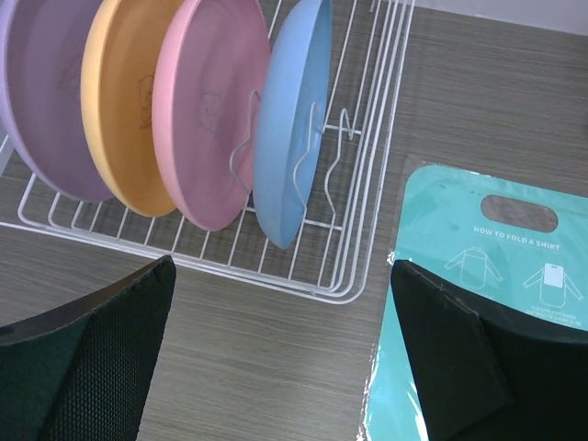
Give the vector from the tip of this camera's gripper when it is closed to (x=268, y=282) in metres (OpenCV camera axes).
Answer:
(-0.023, 0.043, 0.221)

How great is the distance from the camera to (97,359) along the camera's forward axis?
87 mm

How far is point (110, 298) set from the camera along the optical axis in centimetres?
9.7

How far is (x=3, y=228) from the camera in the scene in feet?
1.273

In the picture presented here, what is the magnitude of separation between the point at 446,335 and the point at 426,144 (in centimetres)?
34.9

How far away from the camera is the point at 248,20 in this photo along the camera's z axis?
304 mm

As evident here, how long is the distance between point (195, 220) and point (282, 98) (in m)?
0.114

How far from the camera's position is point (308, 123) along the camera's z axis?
12.77 inches

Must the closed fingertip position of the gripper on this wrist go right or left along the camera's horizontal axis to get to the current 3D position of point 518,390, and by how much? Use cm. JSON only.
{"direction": "right", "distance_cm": 4.7}

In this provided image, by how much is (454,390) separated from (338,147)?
13.34 inches

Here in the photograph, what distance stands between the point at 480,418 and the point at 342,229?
0.301m

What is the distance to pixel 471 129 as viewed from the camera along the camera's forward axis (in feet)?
1.357

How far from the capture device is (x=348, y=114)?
420 millimetres

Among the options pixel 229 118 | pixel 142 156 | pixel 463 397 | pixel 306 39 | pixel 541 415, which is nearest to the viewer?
pixel 541 415

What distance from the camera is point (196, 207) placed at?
26.9 centimetres

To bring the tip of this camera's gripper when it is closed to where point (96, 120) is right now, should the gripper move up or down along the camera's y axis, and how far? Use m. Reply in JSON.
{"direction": "up", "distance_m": 0.082}

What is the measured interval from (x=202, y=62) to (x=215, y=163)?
0.081 m

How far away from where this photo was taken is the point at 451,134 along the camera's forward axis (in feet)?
1.353

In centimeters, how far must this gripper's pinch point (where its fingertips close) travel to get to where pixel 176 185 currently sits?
11.6

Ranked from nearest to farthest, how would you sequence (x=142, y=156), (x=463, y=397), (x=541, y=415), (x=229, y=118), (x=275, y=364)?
(x=541, y=415) → (x=463, y=397) → (x=142, y=156) → (x=229, y=118) → (x=275, y=364)

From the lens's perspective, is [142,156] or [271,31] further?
[271,31]

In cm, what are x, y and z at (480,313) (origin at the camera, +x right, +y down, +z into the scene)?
(4.5, 2.2, 8.7)

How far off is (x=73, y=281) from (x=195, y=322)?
137 millimetres

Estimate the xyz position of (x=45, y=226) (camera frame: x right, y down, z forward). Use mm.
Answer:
(-269, 4, 386)

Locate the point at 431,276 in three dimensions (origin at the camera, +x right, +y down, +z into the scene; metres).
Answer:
(0.046, 0.018, 0.121)

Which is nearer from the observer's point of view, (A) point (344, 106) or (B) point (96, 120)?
(B) point (96, 120)

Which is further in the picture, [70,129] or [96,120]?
[70,129]
